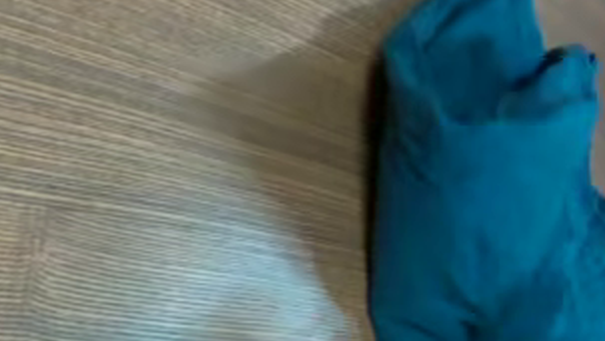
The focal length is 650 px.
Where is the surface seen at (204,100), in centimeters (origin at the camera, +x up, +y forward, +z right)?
(3.3, 30.2, -4.7)

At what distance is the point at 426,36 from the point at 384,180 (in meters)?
0.088

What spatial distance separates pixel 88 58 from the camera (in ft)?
0.866

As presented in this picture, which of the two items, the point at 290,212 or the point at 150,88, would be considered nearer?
the point at 150,88

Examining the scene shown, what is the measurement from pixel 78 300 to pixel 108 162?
0.058m

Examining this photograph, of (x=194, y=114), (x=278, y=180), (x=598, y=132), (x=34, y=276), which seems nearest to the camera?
(x=34, y=276)

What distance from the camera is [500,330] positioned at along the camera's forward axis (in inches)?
13.68

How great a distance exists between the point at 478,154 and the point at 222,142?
12.5 centimetres

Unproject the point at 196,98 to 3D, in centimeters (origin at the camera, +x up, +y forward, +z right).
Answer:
(3.4, 29.9, -5.0)

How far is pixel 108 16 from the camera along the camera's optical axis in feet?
0.896

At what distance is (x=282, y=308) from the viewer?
1.037 feet

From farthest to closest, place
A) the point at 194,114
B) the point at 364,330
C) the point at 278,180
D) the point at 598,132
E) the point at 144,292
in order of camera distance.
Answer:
the point at 598,132 → the point at 364,330 → the point at 278,180 → the point at 194,114 → the point at 144,292

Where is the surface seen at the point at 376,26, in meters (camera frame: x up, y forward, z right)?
(0.086, 0.399, 0.042)

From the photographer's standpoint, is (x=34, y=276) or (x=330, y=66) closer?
(x=34, y=276)

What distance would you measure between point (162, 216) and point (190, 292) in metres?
0.036

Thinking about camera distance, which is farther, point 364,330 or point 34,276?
point 364,330

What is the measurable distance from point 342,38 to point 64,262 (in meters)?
0.207

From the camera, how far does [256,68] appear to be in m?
0.328

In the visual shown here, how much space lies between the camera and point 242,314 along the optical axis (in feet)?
0.982

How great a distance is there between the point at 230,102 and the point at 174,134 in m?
0.038

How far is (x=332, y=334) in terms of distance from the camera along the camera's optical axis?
1.103 ft

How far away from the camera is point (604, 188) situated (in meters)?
0.561

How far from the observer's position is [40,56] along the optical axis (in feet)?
0.816
